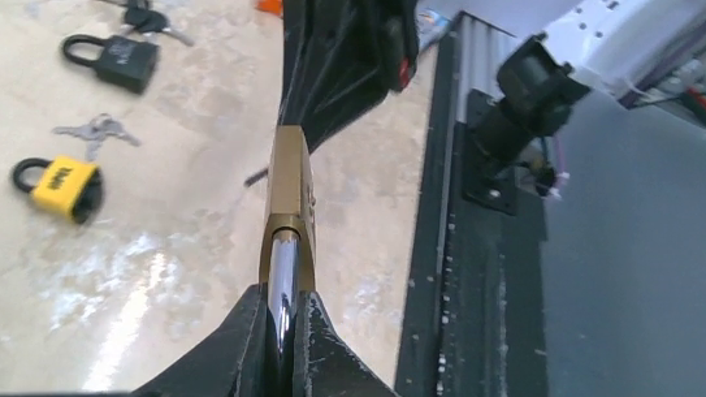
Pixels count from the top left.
**Question:** In the real world, how wide is the yellow padlock at pixel x=68, y=190 in centimeters?
**Answer:** Probably around 4.6 centimetres.

**Question:** Can you estimate how long the yellow padlock at pixel x=68, y=190 is in centimeters?
**Answer:** I'd guess 7.3 centimetres.

**Question:** how long is the black padlock at pixel x=126, y=63
[centimeters]
**Answer:** around 9.2 centimetres

**Question:** In the actual world, the yellow padlock at pixel x=68, y=190 is how far from the black padlock at pixel x=126, y=63 in centimeters?
**Answer:** It comes to 16.0 centimetres.

